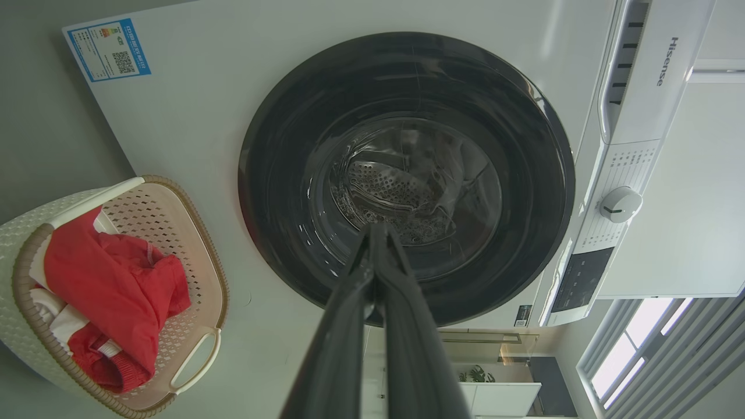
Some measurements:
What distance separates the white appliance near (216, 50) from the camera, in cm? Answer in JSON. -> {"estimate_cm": 35.0}
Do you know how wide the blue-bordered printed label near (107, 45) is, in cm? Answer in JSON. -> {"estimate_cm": 6.5}
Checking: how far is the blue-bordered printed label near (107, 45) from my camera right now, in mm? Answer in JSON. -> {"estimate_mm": 348}
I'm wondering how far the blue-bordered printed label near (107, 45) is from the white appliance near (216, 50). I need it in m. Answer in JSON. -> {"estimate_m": 0.150}
